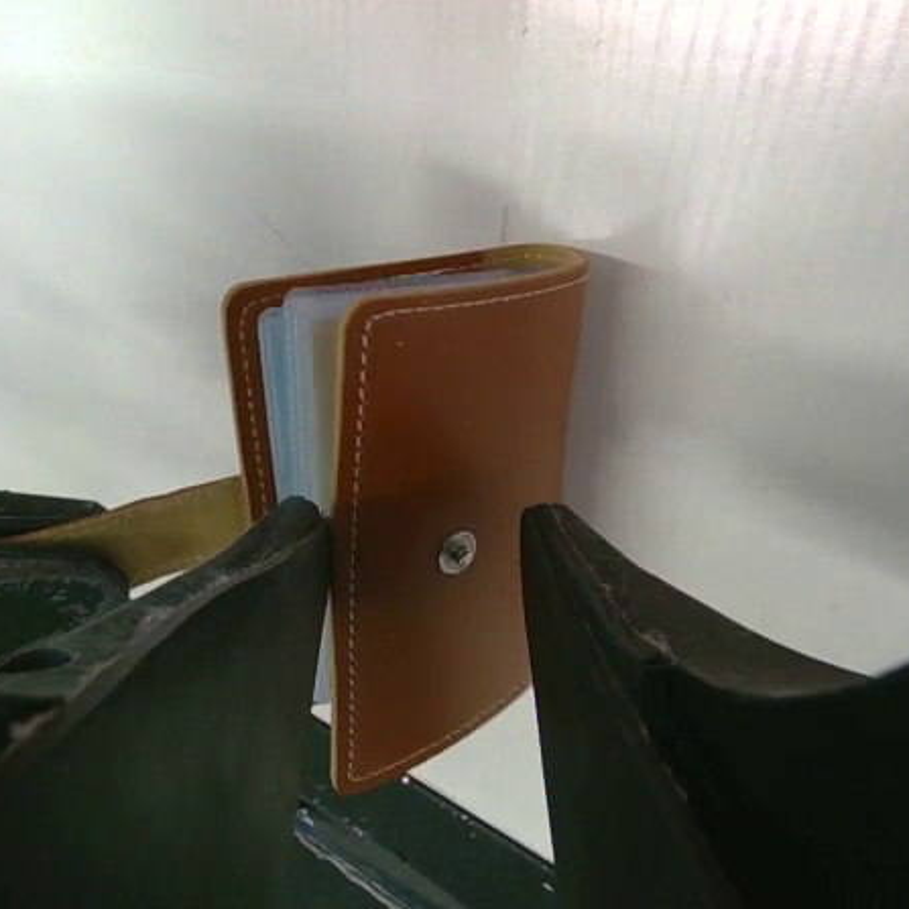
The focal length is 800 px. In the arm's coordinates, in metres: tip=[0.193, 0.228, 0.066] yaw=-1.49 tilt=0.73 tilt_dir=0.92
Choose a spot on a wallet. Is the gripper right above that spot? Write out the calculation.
Wallet: pixel (454, 462)
Going straight down, the gripper lands at: (435, 523)
Error right in the image ≈ 0.003 m
Error up in the image ≈ 0.013 m
Image right, in the arm's axes = (cos(yaw), sin(yaw)) = (cos(-1.49), sin(-1.49)) = (0.081, -0.997)
Image up, in the arm's axes = (-sin(yaw), cos(yaw)) = (0.997, 0.081)
Move = error right × image right + error up × image up = 0.003 × (0.081, -0.997) + 0.013 × (0.997, 0.081) = (0.013, -0.002) m
New position = tip + move = (0.193, 0.228) + (0.013, -0.002) = (0.206, 0.226) m
Length of the move = √(0.013² + (-0.002)²) = 0.013 m
Lined up (within 0.02 m)? 0.013 < 0.02, so yes
